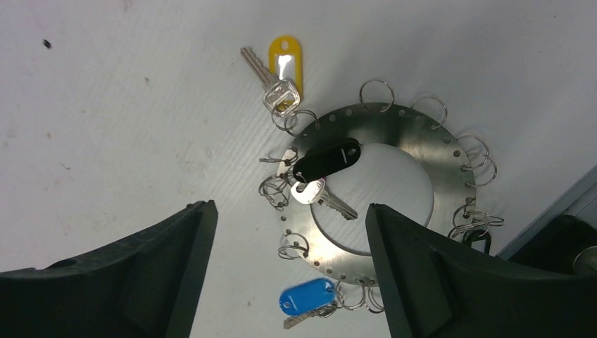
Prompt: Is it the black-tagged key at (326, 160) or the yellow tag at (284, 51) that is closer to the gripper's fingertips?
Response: the black-tagged key

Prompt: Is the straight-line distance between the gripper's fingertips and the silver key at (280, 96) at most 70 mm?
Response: nope

